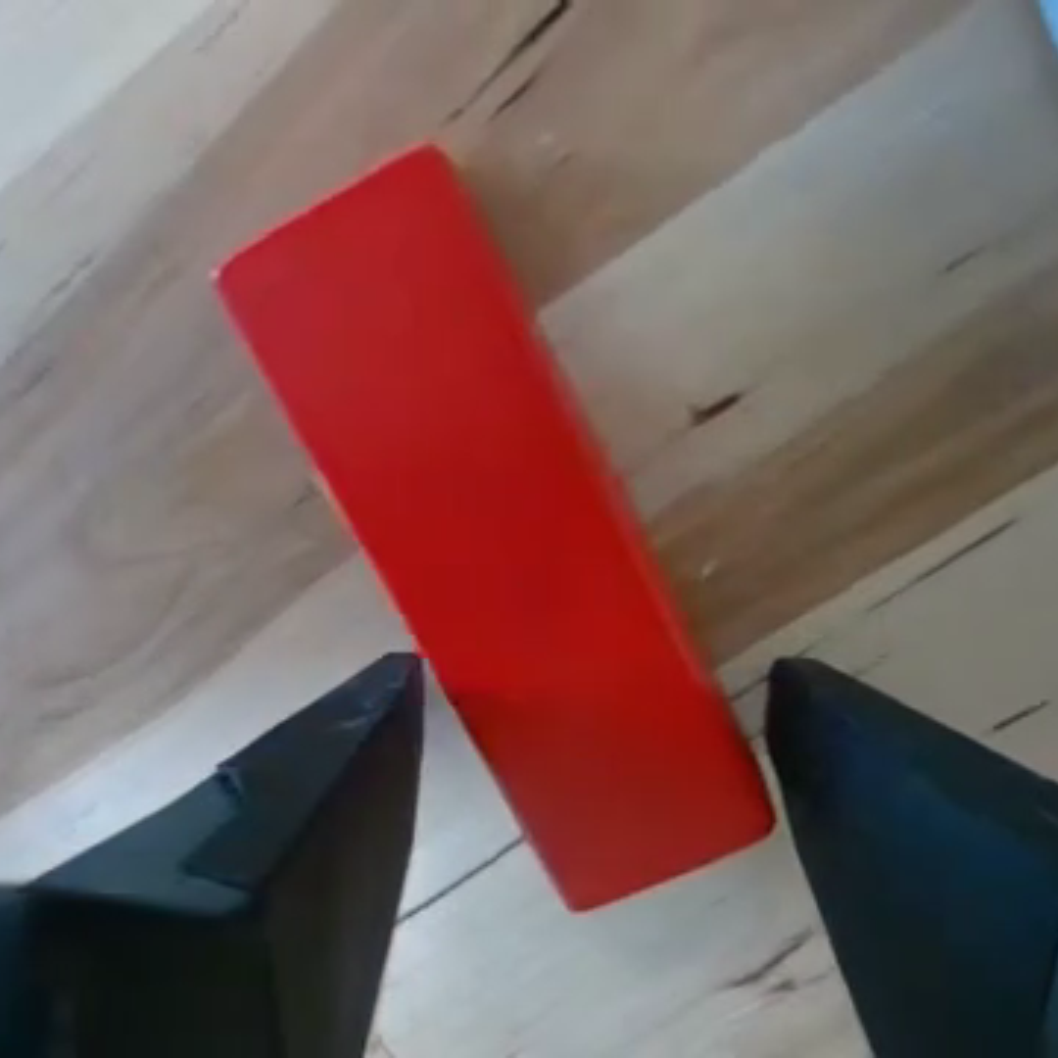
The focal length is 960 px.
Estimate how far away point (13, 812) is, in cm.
12.0
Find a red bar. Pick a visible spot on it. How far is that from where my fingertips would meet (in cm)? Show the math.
Where the fingertips would meet: at (618, 705), depth ≈ 11.0 cm
Red bar: at (480, 530), depth ≈ 8.8 cm
Ahead = object depth - fingertip depth = 8.8 - 11.0 = -2.2 cm
Right of the fingertips ≈ -1.5 cm
Down from the fingertips ≈ -2.0 cm
Distance = √(ahead² + right² + down²) = √((-2.2)² + (-1.5)² + (-2.0)²) = 3.3 cm
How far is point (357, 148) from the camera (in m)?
0.094
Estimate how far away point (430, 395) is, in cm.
8.5
